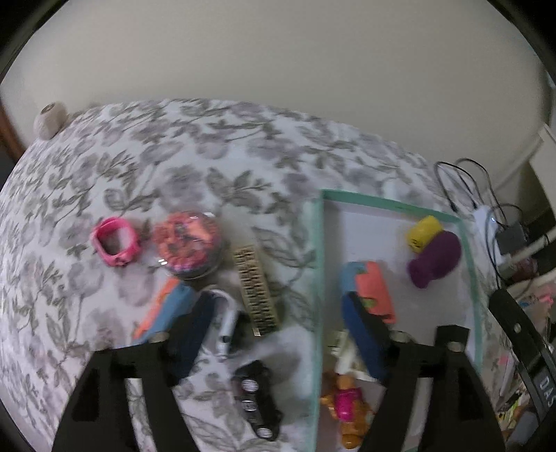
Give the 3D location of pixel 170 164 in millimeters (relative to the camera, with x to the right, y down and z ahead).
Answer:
(-137, -96, 238)

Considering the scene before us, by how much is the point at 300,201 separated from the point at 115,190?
0.776 feet

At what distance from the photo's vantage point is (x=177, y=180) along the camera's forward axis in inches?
8.98

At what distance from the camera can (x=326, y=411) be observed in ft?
0.467

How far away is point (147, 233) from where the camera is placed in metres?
0.197

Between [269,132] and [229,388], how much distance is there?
0.310 m

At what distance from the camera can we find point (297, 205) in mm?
229

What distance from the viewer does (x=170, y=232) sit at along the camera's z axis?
0.573ft

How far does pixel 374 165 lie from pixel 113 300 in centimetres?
37.0

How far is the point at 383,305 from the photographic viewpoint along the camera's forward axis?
0.147m

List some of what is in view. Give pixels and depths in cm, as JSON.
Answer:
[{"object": "bed", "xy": [173, 156], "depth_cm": 24.4}]

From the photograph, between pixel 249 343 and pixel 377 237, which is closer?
pixel 249 343

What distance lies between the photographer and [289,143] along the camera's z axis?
0.895 ft

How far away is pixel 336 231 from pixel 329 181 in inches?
2.71

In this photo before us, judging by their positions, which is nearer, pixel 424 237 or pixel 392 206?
pixel 424 237

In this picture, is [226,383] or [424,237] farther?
[424,237]

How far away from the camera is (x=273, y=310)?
169mm

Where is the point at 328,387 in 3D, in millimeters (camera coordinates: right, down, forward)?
(42, 120, 139)
